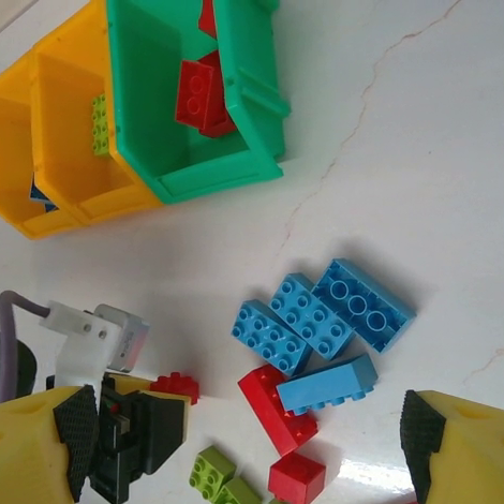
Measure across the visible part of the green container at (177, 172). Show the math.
Physical size ~ 13.3 cm
Edges: (113, 103), (278, 92)
Apparent size = sqrt((278 - 113)**2 + (103 - 92)**2) = 165 px
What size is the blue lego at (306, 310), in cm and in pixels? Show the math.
Physical size ~ 6.4 cm
Edges: (281, 284), (344, 348)
Apparent size = sqrt((344 - 281)**2 + (348 - 284)**2) = 90 px
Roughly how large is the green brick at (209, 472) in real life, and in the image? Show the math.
Physical size ~ 3.7 cm
Edges: (197, 488), (223, 456)
Apparent size = sqrt((223 - 197)**2 + (488 - 456)**2) = 41 px
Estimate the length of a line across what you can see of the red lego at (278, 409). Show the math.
Physical size ~ 6.1 cm
Edges: (253, 371), (301, 443)
Apparent size = sqrt((301 - 253)**2 + (443 - 371)**2) = 87 px
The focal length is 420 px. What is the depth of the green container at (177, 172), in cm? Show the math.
Depth = focal length * physical size / apparent size = 420 * 13.3 / 165 = 33.9 cm
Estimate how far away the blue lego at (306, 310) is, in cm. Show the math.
Depth = focal length * physical size / apparent size = 420 * 6.4 / 90 = 29.9 cm
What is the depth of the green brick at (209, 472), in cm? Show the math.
Depth = focal length * physical size / apparent size = 420 * 3.7 / 41 = 37.9 cm
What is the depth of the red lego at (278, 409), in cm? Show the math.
Depth = focal length * physical size / apparent size = 420 * 6.1 / 87 = 29.4 cm
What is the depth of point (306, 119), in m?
0.326
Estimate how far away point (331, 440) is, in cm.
31.5
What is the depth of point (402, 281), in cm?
28.3
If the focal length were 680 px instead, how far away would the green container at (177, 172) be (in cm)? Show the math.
Depth = focal length * physical size / apparent size = 680 * 13.3 / 165 = 54.8 cm
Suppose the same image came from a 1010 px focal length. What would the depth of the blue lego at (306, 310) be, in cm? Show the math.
Depth = focal length * physical size / apparent size = 1010 * 6.4 / 90 = 71.8 cm
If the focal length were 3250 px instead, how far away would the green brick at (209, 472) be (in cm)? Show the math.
Depth = focal length * physical size / apparent size = 3250 * 3.7 / 41 = 293.3 cm
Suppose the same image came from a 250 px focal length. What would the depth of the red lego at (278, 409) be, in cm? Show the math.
Depth = focal length * physical size / apparent size = 250 * 6.1 / 87 = 17.5 cm
